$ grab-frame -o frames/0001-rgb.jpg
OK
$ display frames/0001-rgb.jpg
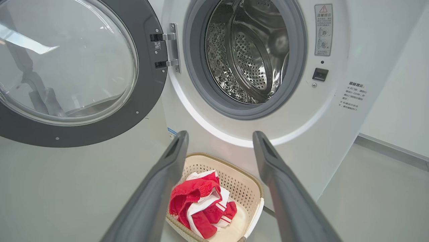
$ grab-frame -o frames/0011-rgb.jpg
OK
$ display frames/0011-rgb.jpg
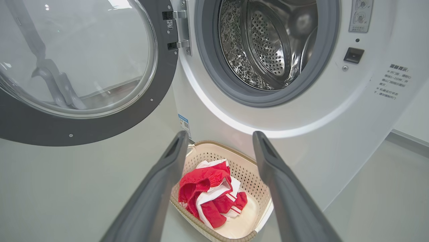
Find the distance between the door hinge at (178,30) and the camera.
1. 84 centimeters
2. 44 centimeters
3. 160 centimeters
2
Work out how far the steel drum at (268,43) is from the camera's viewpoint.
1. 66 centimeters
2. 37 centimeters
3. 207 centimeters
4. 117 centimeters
1
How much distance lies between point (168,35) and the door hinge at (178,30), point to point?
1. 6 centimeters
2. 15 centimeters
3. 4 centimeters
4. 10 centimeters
3
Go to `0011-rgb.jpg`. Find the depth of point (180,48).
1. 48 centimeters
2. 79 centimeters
1
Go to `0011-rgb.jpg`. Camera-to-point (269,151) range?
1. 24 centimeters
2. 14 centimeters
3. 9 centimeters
3
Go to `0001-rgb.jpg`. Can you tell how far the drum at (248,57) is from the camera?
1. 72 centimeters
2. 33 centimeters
1
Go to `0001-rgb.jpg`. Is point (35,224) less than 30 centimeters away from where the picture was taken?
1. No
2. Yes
1
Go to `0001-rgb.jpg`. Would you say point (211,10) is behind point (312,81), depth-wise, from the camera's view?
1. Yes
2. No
1
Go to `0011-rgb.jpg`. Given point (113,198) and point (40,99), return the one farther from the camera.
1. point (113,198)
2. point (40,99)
1
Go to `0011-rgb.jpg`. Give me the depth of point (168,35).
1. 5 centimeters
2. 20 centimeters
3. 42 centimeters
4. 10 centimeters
3
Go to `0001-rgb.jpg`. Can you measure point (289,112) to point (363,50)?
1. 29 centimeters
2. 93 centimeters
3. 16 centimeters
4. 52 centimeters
3
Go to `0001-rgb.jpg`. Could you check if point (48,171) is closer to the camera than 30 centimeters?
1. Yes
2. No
2
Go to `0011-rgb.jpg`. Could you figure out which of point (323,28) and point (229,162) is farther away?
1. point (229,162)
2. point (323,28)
1
